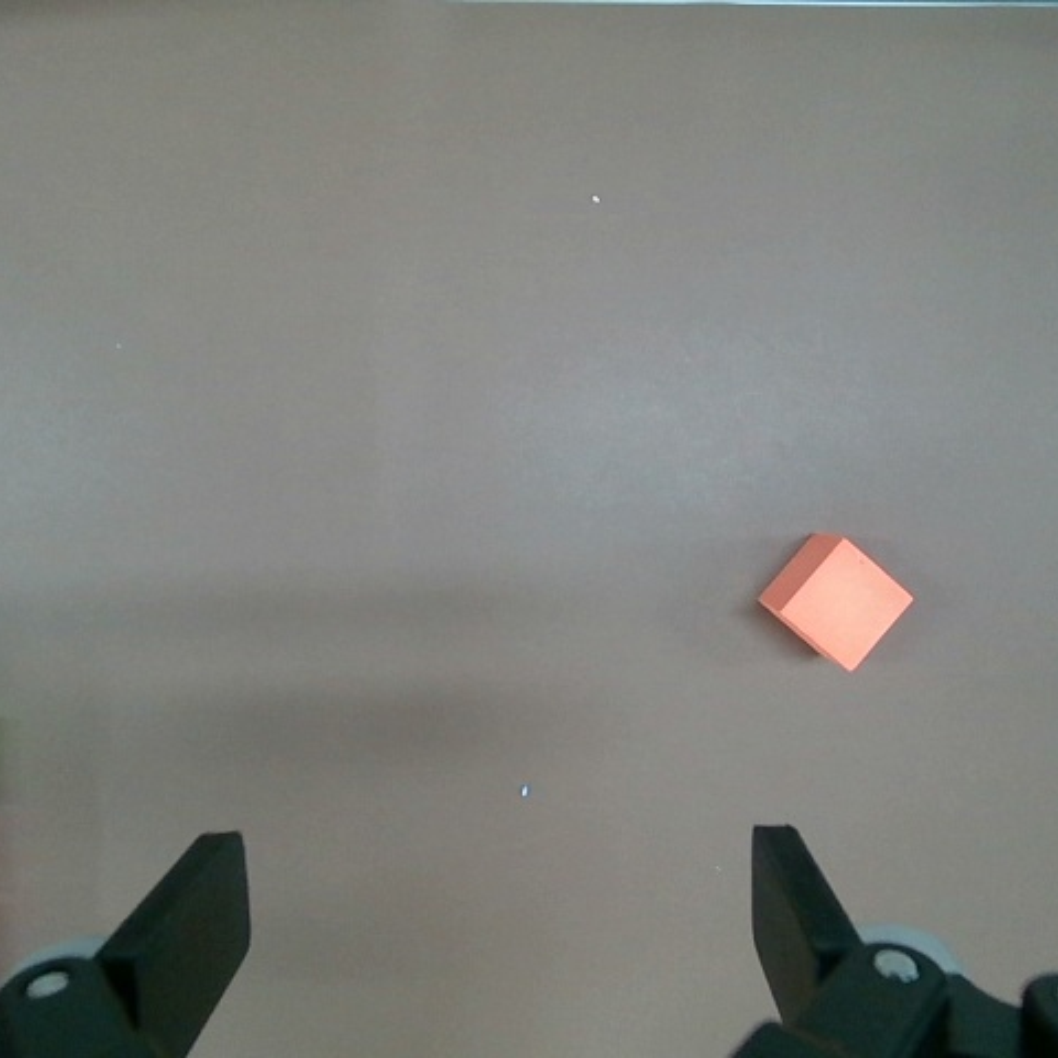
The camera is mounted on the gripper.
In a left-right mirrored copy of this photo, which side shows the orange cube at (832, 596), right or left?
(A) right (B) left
(B)
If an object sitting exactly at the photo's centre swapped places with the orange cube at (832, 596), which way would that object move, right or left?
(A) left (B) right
(B)
